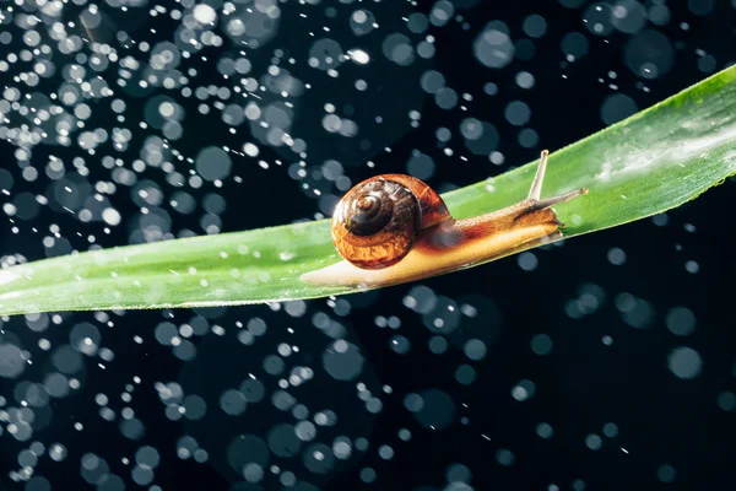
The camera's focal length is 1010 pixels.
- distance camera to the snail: 17.3 centimeters
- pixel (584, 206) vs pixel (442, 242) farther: Pixel (442, 242)
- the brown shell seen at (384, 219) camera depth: 16.9 centimeters
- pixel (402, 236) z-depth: 17.1 centimeters
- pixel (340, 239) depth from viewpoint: 16.1 centimeters
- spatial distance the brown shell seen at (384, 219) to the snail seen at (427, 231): 0.9 centimeters
